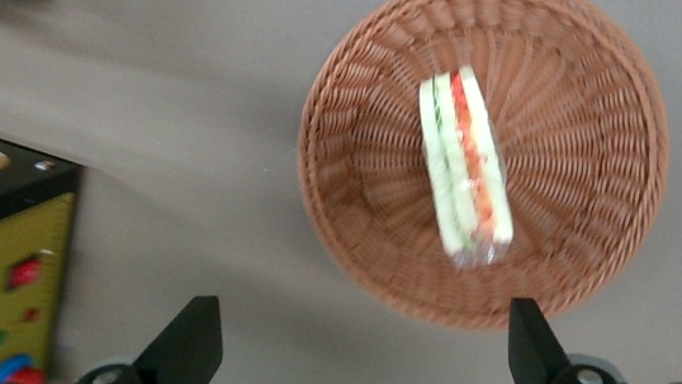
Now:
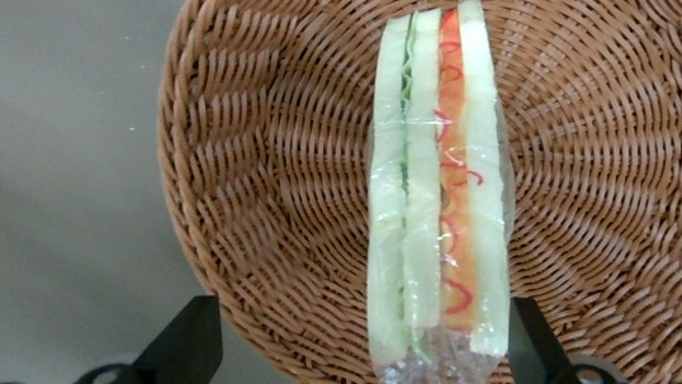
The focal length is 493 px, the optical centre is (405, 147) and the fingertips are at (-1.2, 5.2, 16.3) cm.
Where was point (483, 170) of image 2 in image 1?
[487, 153]
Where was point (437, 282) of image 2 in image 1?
[472, 208]
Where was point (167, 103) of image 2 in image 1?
[304, 145]
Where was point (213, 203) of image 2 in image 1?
[331, 202]
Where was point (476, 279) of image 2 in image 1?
[492, 204]
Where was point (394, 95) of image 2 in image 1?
[433, 123]
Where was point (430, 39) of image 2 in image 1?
[446, 90]
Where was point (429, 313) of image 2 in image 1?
[472, 223]
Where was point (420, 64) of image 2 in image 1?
[443, 104]
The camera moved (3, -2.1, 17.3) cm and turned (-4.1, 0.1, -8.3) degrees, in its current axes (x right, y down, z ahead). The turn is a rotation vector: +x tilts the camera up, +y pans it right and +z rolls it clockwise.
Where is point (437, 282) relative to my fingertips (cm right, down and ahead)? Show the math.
Match in image 1: (472, 208)
Lens distortion: small
Corrected for the turn = (472, 208) rotated by (4.1, -0.1, 8.3) degrees = (464, 181)
Parallax in y = 181 - 282 = -101 px
Pixels from centre = 181 - 147 = 34 px
Depth = (focal length * move down - pixels from centre * move ahead) / parallax = (493 * (-2.1) - 34 * 17.3) / (-101) = (-1035.3 - 588.2) / (-101) = -1623.5 / (-101) = 16.1 cm
Right of the camera = (x - centre x) * depth / focal length = (437 - 405) * 16.1 / 493 = 1.0 cm
Down from the camera = (y - centre y) * depth / focal length = (282 - 147) * 16.1 / 493 = 4.4 cm
Offset = (right, down, depth) - fingertips = (1.0, 4.4, 16.1) - (-1.2, 5.2, 16.3) = (2.2, -0.8, -0.2) cm
Between the fingers? maybe
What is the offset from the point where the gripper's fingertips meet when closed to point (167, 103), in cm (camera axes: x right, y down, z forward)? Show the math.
Match in image 1: (304, 145)
Lens distortion: small
Corrected for the turn = (304, 145) rotated by (4.1, -0.1, 8.3) degrees = (307, 95)
Parallax in x = 307 - 167 = 140 px
Pixels from centre = 307 - 405 = -98 px
Depth = (focal length * move right - pixels from centre * move ahead) / parallax = (493 * 3 - (-98) * 17.3) / 140 = (1479 - (-1695.4)) / 140 = 3174.4 / 140 = 22.7 cm
Right of the camera = (x - centre x) * depth / focal length = (167 - 405) * 22.7 / 493 = -11.0 cm
Down from the camera = (y - centre y) * depth / focal length = (103 - 147) * 22.7 / 493 = -2.0 cm
Offset = (right, down, depth) - fingertips = (-11.0, -2.0, 22.7) - (-1.2, 5.2, 16.3) = (-9.8, -7.2, 6.4) cm
Between the fingers? no
